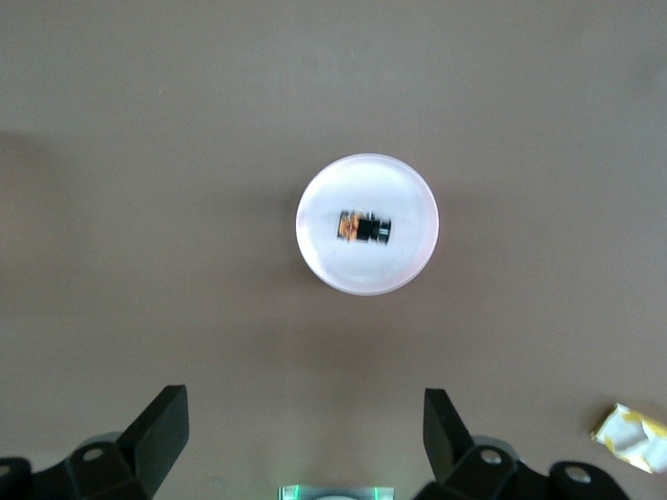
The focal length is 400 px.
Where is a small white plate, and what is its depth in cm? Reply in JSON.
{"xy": [378, 184], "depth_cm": 51.6}
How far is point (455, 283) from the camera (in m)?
0.561
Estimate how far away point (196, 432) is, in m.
0.641
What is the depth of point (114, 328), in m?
0.588
